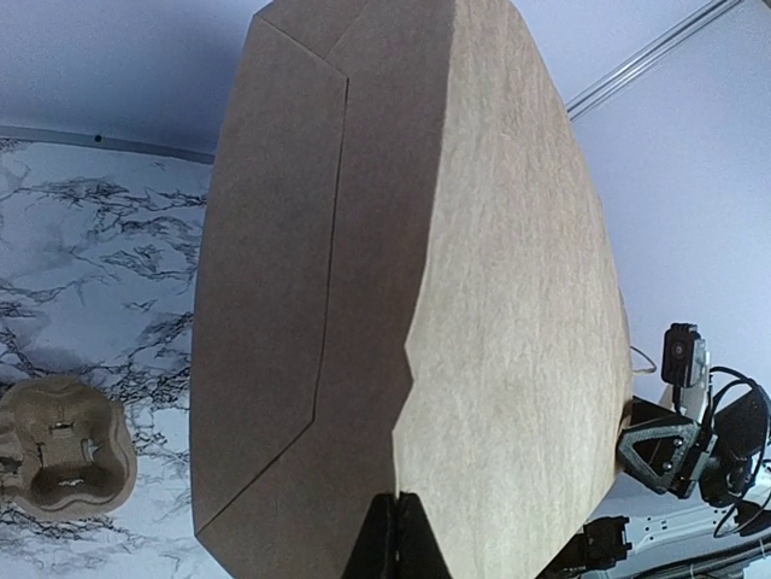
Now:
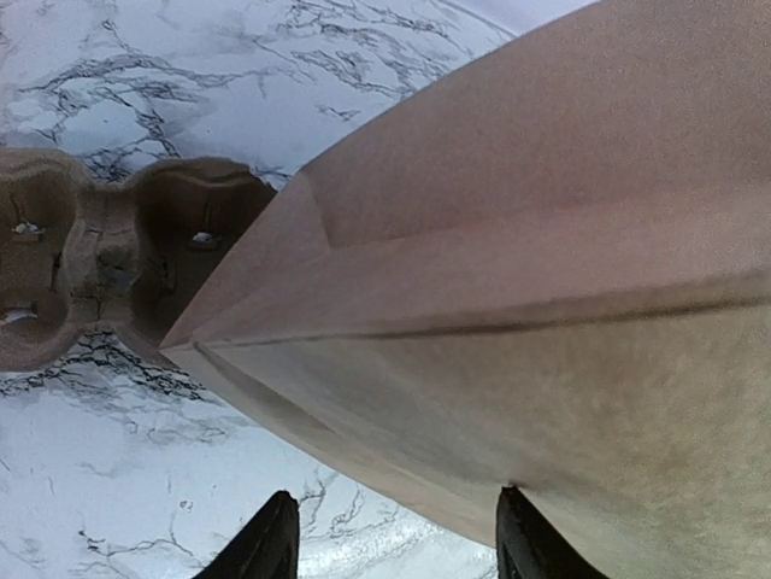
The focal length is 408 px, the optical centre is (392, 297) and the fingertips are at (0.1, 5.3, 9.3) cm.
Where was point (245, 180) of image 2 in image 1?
[78, 388]
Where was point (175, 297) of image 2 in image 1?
[49, 470]
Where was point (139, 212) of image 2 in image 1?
[16, 418]
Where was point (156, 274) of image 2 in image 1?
[33, 457]
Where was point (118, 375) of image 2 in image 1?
[23, 530]
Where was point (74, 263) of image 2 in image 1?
out of view
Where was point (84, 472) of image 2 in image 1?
out of view
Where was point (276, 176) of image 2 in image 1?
[101, 369]
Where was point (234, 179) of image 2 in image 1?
[71, 388]
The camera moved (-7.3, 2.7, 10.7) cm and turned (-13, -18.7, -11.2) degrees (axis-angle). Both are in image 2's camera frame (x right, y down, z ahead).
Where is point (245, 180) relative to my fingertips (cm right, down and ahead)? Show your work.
Match in image 1: (78, 388)
Lens distortion: too large to triangulate
Depth by eye ≈ 19.4 cm
Right of the camera ≈ -7.6 cm
Down from the camera ≈ -6.0 cm
Offset = (right, down, depth) − fingertips = (-7.6, -6.0, 19.4) − (0.1, 5.3, 9.3) = (-7.7, -11.3, 10.1) cm
If I closed now, would that point be between the fingertips? no
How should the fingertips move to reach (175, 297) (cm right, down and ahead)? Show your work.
Match in image 1: (49, 470)
Lens distortion: too large to triangulate
Depth by eye ≈ 20.1 cm
Right of the camera ≈ -11.9 cm
Down from the camera ≈ 0.0 cm
Offset = (right, down, depth) − fingertips = (-11.9, 0.0, 20.1) − (0.1, 5.3, 9.3) = (-12.0, -5.3, 10.8) cm
If I closed now, would that point be between the fingertips? no
